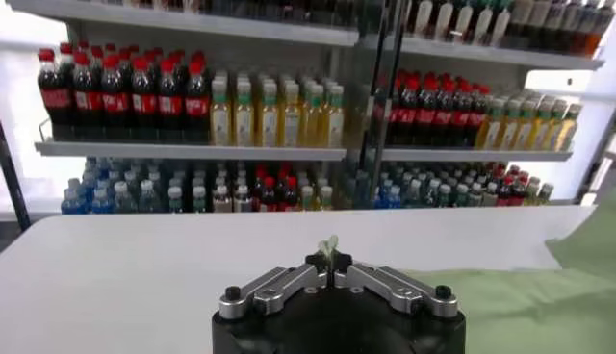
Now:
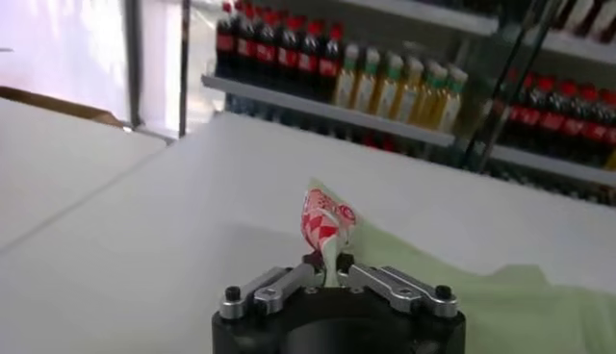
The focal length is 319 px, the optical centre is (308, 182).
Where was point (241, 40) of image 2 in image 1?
[78, 93]
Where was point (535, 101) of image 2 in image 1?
[408, 100]
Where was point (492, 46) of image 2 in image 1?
[357, 56]
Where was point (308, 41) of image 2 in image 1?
[165, 81]
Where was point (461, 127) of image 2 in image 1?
[348, 137]
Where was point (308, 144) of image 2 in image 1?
[171, 236]
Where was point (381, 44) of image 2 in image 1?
[251, 67]
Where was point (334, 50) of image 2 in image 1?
[198, 86]
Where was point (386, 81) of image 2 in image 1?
[264, 108]
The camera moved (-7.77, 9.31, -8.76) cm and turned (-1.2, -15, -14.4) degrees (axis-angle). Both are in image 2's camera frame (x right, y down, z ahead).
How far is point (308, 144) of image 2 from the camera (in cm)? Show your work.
Match in image 1: (171, 236)
Lens distortion: small
With the camera's turn undone = (171, 236) rotated by (1.2, 15, 14.4) degrees = (254, 202)
Parallax in y = 202 - 144 = 58 px
Pixels from centre = 202 - 182 = 20 px
Depth = (focal length · move down - pixels from centre · move ahead) / parallax = (319 · 9.31 - 20 · (-8.76)) / 58 = (2969.89 - (-175.2)) / 58 = 3145.09 / 58 = 54.2 cm
